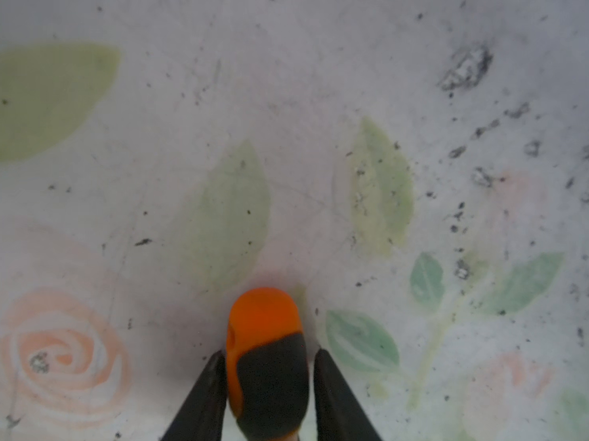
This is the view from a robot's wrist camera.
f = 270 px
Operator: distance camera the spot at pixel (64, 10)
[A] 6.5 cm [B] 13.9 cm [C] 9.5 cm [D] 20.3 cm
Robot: A
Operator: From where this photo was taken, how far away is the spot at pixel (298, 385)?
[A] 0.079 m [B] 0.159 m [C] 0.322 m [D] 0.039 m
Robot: A
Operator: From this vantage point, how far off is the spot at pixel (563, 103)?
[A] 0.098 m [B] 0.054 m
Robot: A
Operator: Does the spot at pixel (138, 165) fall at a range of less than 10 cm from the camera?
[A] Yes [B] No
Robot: A
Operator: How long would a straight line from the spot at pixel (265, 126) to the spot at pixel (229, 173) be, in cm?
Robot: 1.7 cm
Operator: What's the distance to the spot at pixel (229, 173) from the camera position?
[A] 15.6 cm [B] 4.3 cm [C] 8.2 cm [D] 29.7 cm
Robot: C
